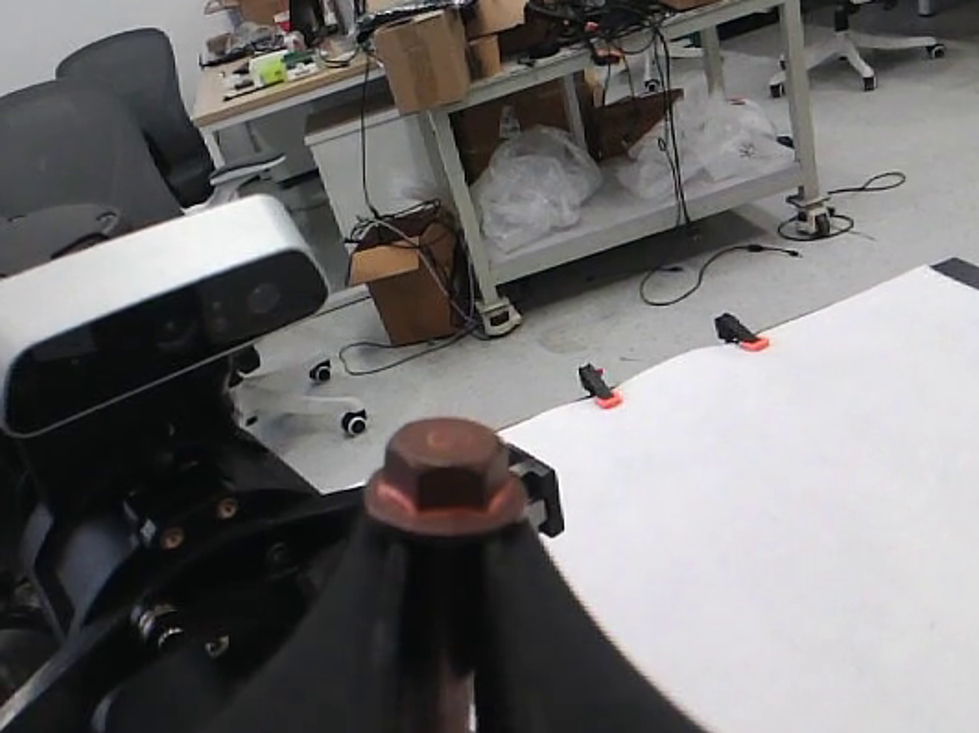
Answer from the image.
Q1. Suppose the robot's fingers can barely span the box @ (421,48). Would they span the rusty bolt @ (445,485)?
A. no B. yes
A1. B

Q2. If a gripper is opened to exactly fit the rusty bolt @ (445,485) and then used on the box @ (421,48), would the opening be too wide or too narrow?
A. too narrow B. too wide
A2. A

